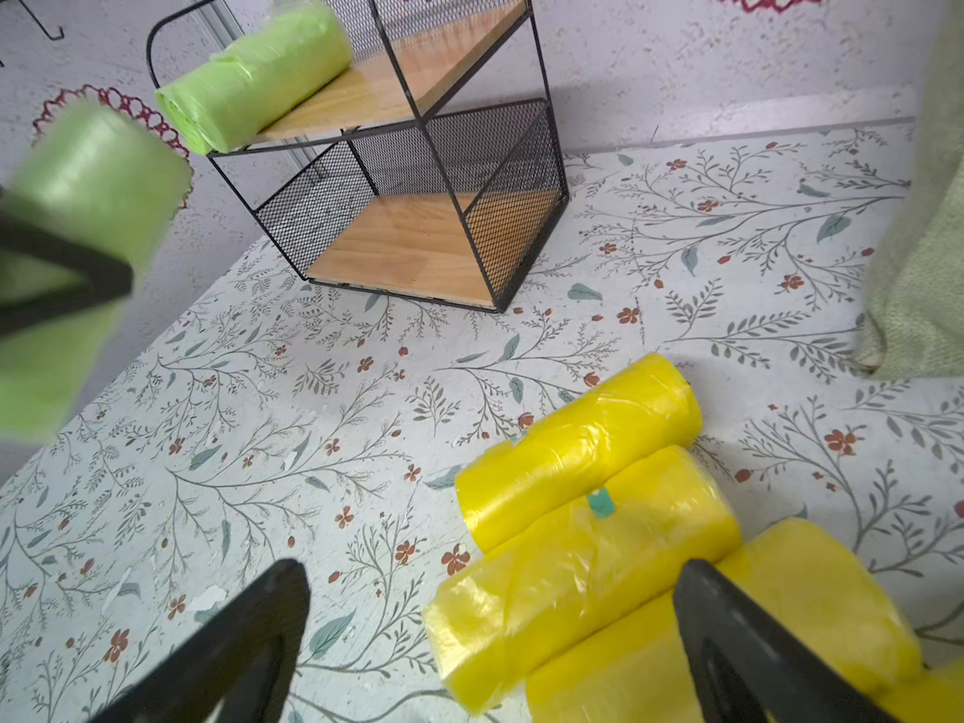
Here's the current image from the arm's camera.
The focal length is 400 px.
- On the screen, which way vertically is the green roll seen at (232, 96) from the outermost yellow roll seen at (637, 415)? Up or down?
a. up b. down
- a
- Compared with the outermost yellow roll seen at (637, 415), which side is the green roll seen at (232, 96) on in the image, left or right?
a. left b. right
- a
- In comparison to the outermost yellow roll seen at (637, 415), how is the green roll seen at (232, 96) placed relative to the camera: closer or farther?
a. closer b. farther
- b
